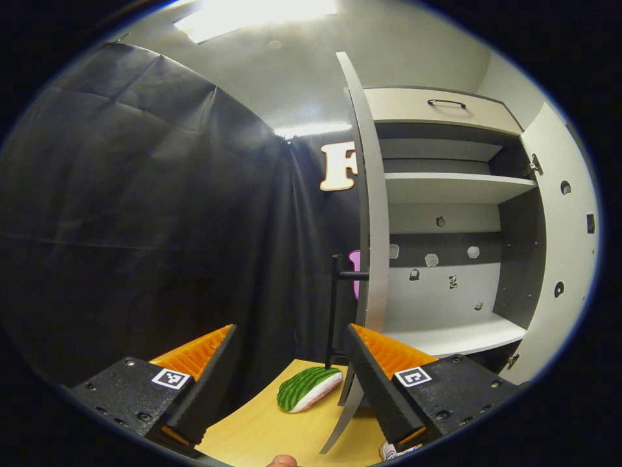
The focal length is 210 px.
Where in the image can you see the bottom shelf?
[460,335]

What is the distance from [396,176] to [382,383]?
1.184 ft

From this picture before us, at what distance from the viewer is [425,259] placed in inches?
22.59

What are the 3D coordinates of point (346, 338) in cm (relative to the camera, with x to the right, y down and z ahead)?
(2.7, 8.6, 13.1)

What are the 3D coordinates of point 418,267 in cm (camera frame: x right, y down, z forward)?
(33.6, 11.7, 57.8)

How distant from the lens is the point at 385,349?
95mm

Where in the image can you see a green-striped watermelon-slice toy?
[307, 388]

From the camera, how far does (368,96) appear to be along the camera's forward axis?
380 mm

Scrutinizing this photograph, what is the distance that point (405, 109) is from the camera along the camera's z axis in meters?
0.36

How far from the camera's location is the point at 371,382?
0.07 metres

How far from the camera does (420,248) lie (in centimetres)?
58.2

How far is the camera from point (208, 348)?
88 mm

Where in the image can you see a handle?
[445,102]

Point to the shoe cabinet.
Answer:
[446, 188]

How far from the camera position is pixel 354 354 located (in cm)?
10.8
